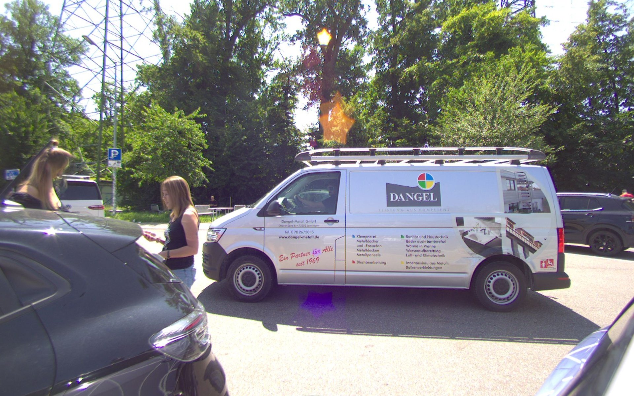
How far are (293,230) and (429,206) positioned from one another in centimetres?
186

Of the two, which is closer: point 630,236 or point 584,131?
point 630,236

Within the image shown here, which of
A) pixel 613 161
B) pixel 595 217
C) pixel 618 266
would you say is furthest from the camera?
pixel 613 161

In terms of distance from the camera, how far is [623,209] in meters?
8.24

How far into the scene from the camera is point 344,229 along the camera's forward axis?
446 cm

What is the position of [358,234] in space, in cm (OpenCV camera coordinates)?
(62, 52, 441)

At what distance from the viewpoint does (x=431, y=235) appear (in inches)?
170

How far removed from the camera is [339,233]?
445 centimetres

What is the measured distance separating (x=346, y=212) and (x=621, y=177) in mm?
23340

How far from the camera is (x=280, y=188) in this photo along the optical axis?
466 centimetres

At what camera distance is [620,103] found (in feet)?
76.2

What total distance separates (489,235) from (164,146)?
55.9 feet

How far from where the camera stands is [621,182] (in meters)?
19.6

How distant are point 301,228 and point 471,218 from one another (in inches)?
88.7

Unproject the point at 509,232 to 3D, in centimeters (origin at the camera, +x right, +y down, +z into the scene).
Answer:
(255, 48, 425)

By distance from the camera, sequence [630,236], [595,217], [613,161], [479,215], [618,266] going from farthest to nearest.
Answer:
[613,161] → [595,217] → [630,236] → [618,266] → [479,215]

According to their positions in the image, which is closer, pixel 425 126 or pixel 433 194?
pixel 433 194

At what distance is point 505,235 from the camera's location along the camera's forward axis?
4275 millimetres

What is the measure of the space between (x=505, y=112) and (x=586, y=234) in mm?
11748

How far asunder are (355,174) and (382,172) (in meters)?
0.38

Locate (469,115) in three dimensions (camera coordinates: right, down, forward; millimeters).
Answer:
(8519, -4134, 17881)

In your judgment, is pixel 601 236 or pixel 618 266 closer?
pixel 618 266

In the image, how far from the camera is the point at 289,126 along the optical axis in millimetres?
26653
